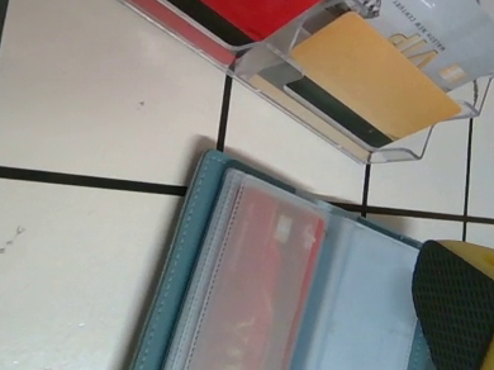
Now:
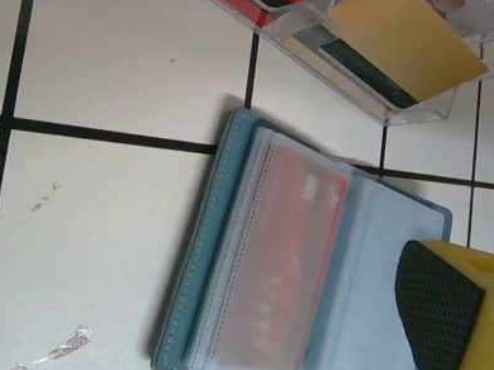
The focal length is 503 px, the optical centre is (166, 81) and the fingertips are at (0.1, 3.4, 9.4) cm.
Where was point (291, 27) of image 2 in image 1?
[256, 65]
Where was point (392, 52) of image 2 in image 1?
[359, 90]
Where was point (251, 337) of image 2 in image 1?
out of view
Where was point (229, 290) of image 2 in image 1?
[197, 334]
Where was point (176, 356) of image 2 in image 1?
out of view
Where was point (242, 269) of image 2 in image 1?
[210, 312]
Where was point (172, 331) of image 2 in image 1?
out of view
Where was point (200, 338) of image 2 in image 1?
out of view
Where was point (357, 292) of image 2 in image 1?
[335, 334]
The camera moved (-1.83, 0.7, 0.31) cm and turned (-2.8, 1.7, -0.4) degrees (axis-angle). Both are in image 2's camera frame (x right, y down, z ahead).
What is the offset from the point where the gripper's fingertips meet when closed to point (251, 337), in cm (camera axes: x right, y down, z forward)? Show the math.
Same point in image 1: out of view, so can't triangulate
Estimated depth ≈ 19.6 cm
Right of the camera ≈ 3.4 cm
Down from the camera ≈ 10.1 cm
From the fingertips = (right, down, depth) - fingertips = (3.4, 10.1, 19.6) - (0.1, 3.4, 9.4) = (3.3, 6.7, 10.2) cm
If I closed now, would that point be between the fingertips? no
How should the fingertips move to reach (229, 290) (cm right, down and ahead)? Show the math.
Same point in image 1: (197, 334)
Lens distortion: small
Corrected for the turn = (197, 334) rotated by (2.8, -1.7, 0.4) degrees = (180, 304)
Shift in x = 180 - 229 = -49 px
Pixels from centre = 180 - 166 = 14 px
Depth = (focal length · move right - pixels from centre · move ahead) / shift = (503 · (-1.83) - 14 · 0.31) / (-49) = (-920.49 - 4.34) / (-49) = -924.83 / (-49) = 18.9 cm
Right of the camera = (x - centre x) · depth / focal length = (229 - 166) · 18.9 / 503 = 2.4 cm
Down from the camera = (y - centre y) · depth / focal length = (290 - 81) · 18.9 / 503 = 7.9 cm
From the fingertips = (right, down, depth) - fingertips = (2.4, 7.9, 18.9) - (0.1, 3.4, 9.4) = (2.3, 4.5, 9.5) cm
If I closed now, would that point be between the fingertips? no
